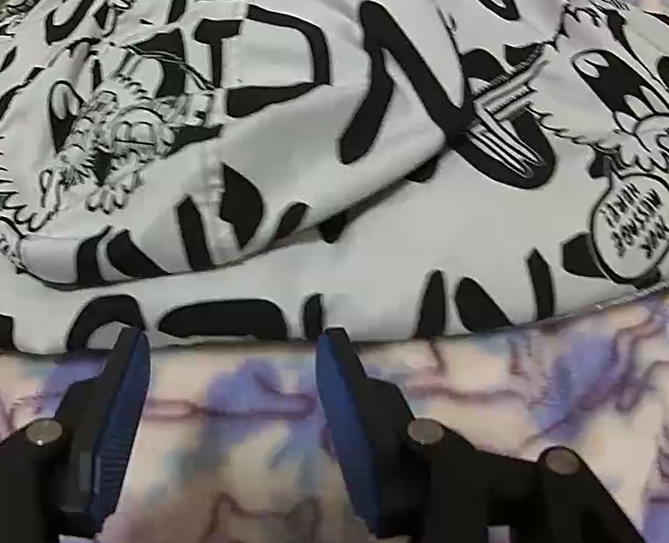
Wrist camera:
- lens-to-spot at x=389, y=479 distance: 3 in
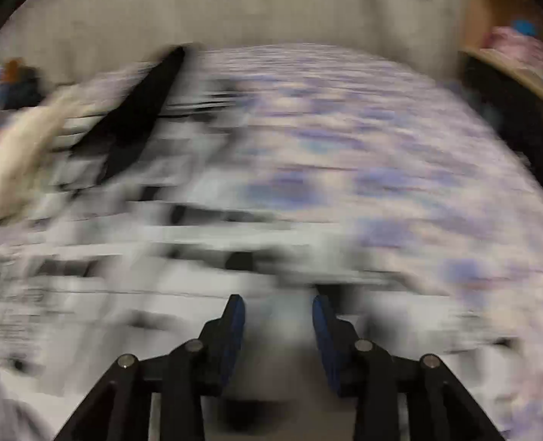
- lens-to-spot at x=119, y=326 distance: 4 in
